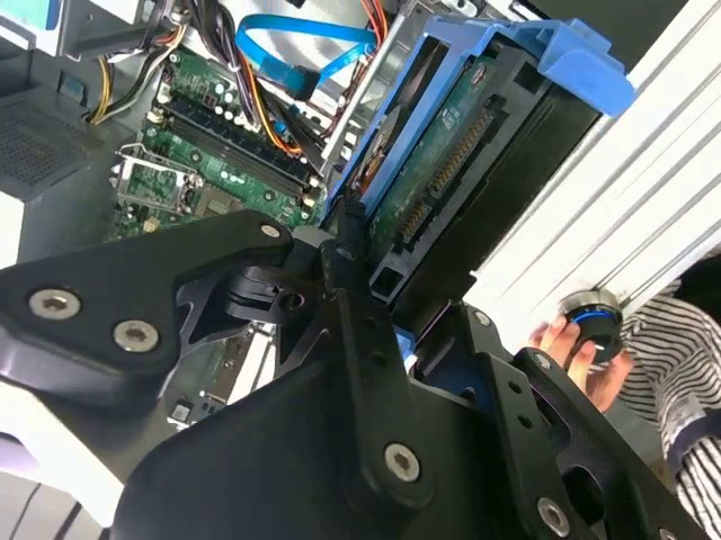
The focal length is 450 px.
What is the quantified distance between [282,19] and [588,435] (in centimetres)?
24.7

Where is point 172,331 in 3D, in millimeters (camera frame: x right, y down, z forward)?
(-29, 10, 70)

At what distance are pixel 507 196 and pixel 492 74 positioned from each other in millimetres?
30

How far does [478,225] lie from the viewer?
116 mm

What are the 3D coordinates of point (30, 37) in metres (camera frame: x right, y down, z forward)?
(-0.168, -0.118, 0.227)

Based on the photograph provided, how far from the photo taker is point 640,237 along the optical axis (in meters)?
0.439

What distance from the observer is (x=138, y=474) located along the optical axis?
54 millimetres

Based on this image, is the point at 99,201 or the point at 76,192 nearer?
the point at 76,192

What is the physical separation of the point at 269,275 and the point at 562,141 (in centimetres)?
7.5

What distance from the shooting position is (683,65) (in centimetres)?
35.6

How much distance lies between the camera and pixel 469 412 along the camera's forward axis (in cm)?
8.8

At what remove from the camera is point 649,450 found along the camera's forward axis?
0.802 m

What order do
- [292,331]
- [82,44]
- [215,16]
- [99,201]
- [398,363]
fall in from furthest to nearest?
1. [99,201]
2. [215,16]
3. [82,44]
4. [292,331]
5. [398,363]

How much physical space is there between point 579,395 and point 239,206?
379mm

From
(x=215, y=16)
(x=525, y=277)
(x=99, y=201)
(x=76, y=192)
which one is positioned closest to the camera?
(x=215, y=16)

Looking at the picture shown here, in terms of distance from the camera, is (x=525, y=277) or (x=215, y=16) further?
(x=525, y=277)

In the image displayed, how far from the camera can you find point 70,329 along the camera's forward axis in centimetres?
6.2

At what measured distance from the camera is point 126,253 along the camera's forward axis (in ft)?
0.262

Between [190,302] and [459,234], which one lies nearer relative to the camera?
[190,302]

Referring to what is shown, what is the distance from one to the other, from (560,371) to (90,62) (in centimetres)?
44.0

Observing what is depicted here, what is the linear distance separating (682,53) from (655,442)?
70.7 cm

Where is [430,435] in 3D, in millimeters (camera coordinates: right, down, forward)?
(13, 29, 78)

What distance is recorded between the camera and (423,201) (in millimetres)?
119
